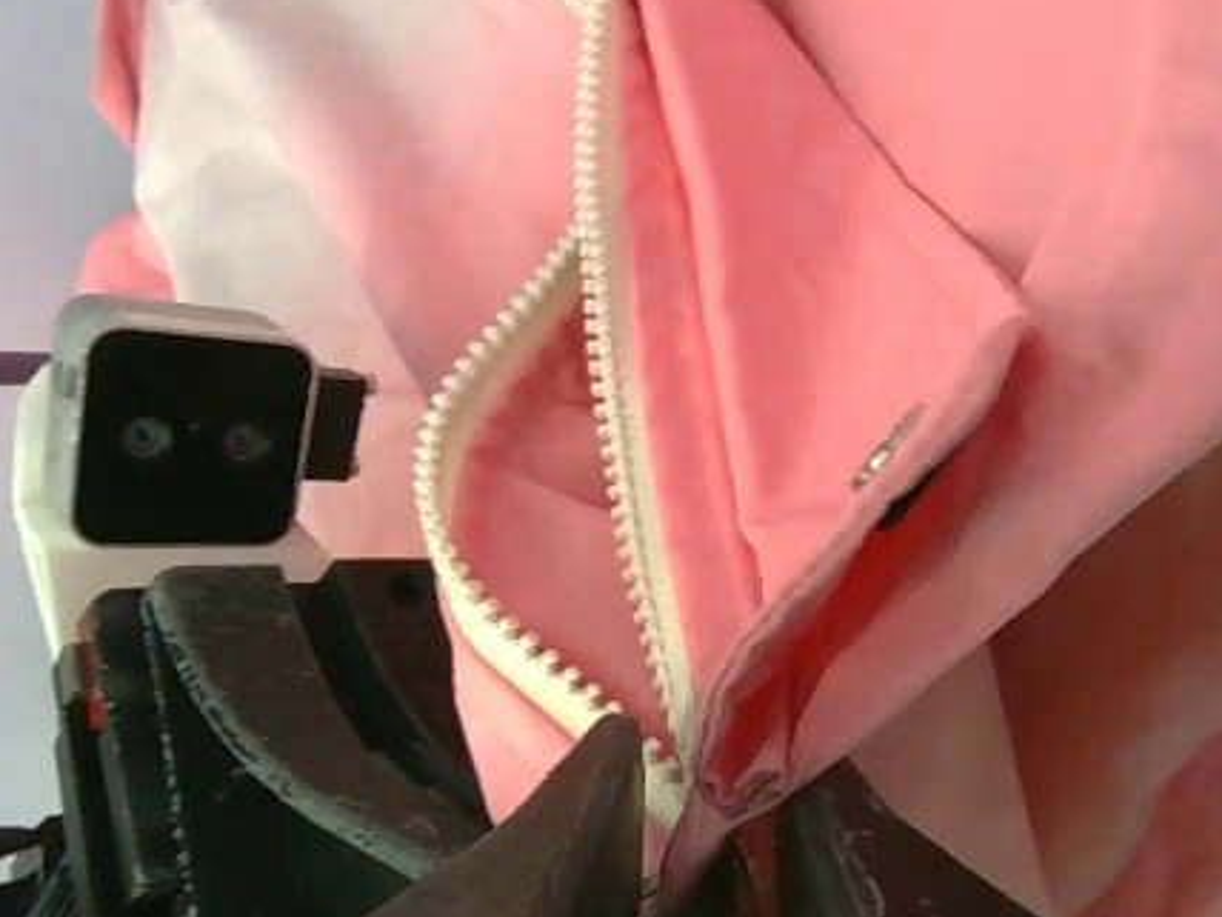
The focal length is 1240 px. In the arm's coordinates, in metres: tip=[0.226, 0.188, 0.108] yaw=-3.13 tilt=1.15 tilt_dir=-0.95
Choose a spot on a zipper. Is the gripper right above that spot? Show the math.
Zipper: pixel (563, 692)
Where the gripper would land: (1055, 700)
Offset right in the picture ≈ -0.010 m
Offset up in the picture ≈ 0.006 m
Picture right, in the arm's axes = (cos(yaw), sin(yaw)) = (cos(-3.13), sin(-3.13)) = (-1.000, -0.012)
Picture up, in the arm's axes = (-sin(yaw), cos(yaw)) = (0.012, -1.000)
Move = offset right · picture right + offset up · picture up = -0.010 · (-1.000, -0.012) + 0.006 · (0.012, -1.000) = (0.010, -0.006) m
New position = tip + move = (0.226, 0.188) + (0.010, -0.006) = (0.236, 0.182) m
Length of the move = √(0.010² + (-0.006)²) = 0.012 m
Lined up (within 0.02 m)? 0.012 < 0.02, so yes
